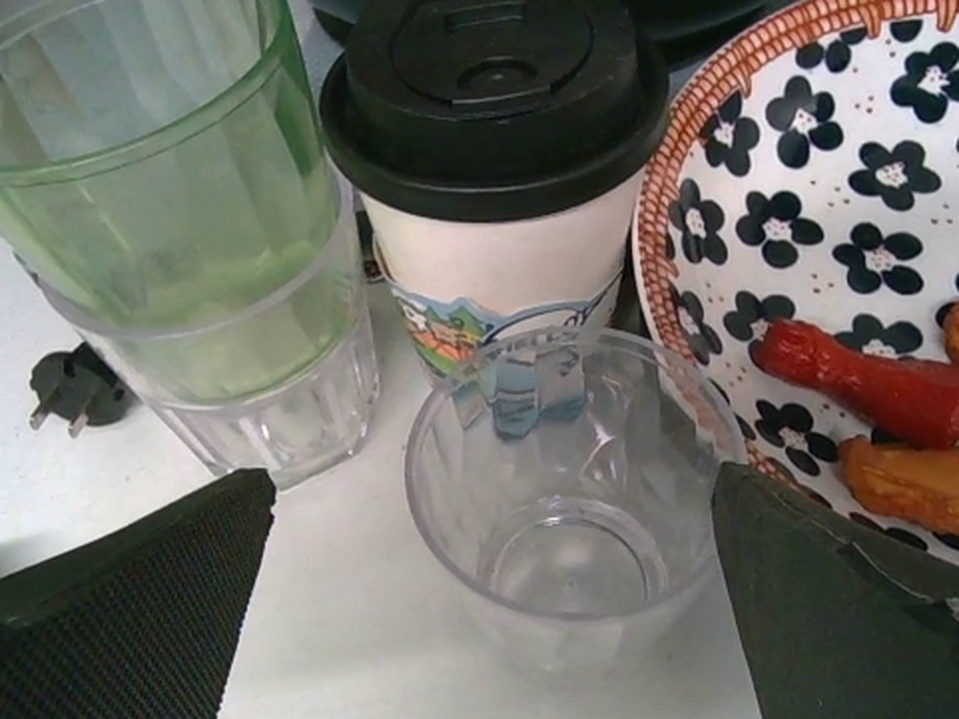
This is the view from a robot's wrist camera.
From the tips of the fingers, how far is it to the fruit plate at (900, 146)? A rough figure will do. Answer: 20 cm.
